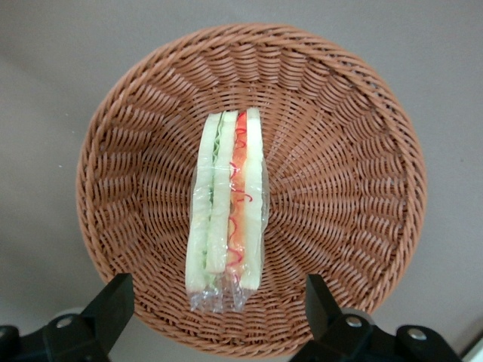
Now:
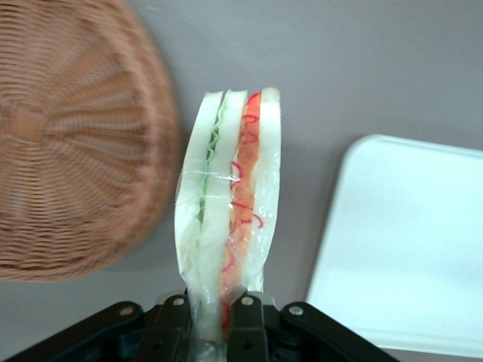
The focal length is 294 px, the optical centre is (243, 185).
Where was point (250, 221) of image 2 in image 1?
moved
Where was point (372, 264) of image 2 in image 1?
out of view
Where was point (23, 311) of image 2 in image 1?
[119, 345]
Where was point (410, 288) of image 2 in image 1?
out of view
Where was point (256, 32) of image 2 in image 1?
[471, 200]
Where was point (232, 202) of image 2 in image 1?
moved
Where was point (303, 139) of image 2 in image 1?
[461, 298]
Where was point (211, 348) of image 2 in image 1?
moved
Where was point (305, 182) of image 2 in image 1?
[443, 333]
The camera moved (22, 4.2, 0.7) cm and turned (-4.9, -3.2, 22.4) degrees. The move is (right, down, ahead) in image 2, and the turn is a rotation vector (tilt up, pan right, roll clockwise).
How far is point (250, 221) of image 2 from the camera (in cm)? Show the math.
In image 1: it moved, so can't triangulate
Estimated depth ≈ 13.2 cm
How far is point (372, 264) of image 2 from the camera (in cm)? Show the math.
In image 1: out of view, so can't triangulate
Estimated depth ≈ 35.1 cm
